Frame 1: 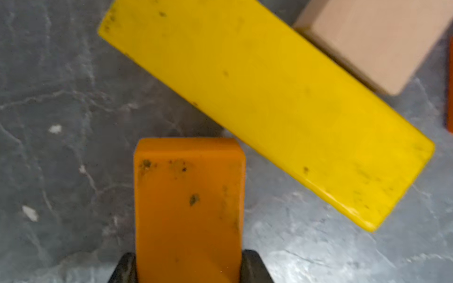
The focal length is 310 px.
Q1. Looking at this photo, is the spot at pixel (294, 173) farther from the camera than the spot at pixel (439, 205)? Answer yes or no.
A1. No

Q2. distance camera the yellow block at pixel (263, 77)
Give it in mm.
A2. 82 millimetres

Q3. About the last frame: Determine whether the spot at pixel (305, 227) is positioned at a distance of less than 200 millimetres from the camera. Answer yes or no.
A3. Yes

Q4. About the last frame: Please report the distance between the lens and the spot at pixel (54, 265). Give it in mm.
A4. 99 millimetres

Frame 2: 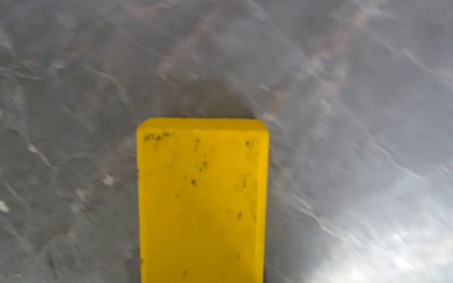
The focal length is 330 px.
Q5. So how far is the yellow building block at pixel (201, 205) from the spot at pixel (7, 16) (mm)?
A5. 69 millimetres

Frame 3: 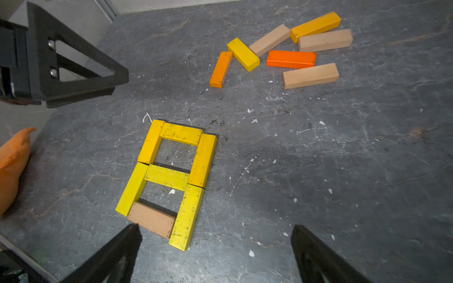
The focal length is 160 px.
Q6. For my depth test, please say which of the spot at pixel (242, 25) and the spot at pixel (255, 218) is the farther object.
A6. The spot at pixel (242, 25)

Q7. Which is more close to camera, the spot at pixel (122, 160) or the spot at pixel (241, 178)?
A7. The spot at pixel (241, 178)

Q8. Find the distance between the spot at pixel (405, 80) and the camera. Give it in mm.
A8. 263 millimetres

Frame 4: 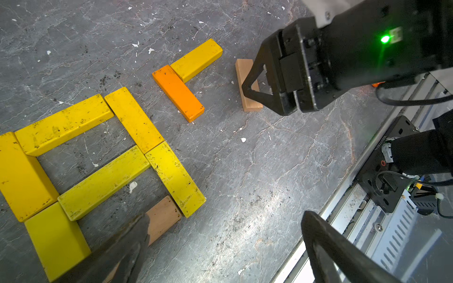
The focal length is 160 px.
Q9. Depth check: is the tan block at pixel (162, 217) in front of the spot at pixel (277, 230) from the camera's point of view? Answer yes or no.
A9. Yes

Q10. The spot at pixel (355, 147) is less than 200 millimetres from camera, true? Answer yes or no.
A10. No

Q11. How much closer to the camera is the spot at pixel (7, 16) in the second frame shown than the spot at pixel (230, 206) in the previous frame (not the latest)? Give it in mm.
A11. 173 millimetres

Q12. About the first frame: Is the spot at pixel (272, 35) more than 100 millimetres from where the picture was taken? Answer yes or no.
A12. No

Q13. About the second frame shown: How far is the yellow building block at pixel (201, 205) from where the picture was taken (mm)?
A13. 73 millimetres

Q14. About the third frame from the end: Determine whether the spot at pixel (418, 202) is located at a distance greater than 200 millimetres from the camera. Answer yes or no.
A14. No

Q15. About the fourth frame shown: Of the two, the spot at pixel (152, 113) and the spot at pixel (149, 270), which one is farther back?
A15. The spot at pixel (152, 113)

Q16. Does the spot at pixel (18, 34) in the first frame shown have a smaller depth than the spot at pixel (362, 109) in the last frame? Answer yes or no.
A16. Yes

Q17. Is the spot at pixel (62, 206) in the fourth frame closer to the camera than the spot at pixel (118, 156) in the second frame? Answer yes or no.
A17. No

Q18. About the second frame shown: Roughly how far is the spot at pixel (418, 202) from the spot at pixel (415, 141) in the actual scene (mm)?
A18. 15 millimetres

